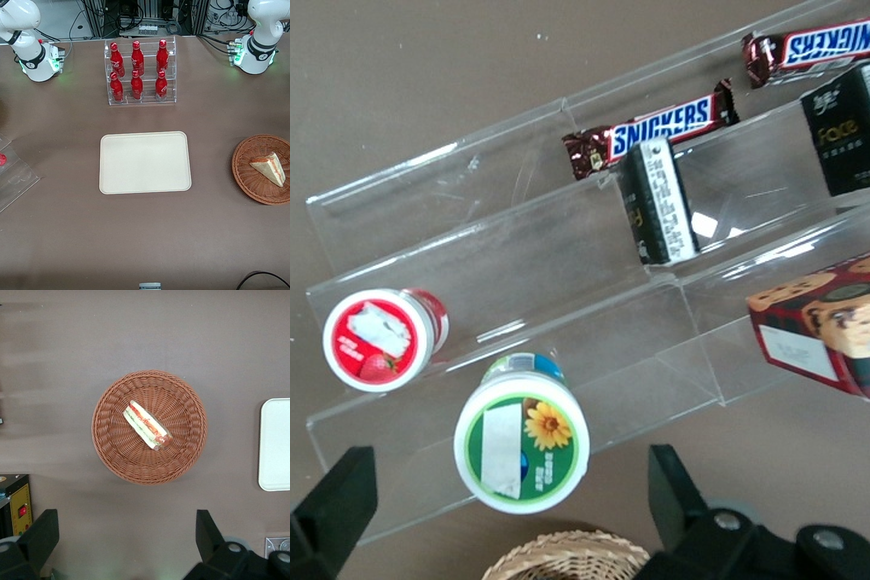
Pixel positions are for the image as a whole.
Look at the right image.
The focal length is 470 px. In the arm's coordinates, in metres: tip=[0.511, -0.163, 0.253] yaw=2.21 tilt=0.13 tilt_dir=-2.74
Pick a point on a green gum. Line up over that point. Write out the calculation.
Green gum: at (519, 441)
Going straight down, the gripper lands at: (517, 425)
Error right in the image ≈ 0.002 m
Error up in the image ≈ -0.006 m
Image right, in the arm's axes = (cos(yaw), sin(yaw)) = (cos(2.21), sin(2.21)) = (-0.597, 0.803)
Image up, in the arm's axes = (-sin(yaw), cos(yaw)) = (-0.803, -0.597)
Move = error right × image right + error up × image up = 0.002 × (-0.597, 0.803) + (-0.006) × (-0.803, -0.597) = (0.004, 0.005) m
New position = tip + move = (0.511, -0.163) + (0.004, 0.005) = (0.515, -0.158) m
Distance to move = √(0.004² + 0.005²) = 0.006 m
Lined up to begin with (within 0.02 m)? 0.006 < 0.02, so yes
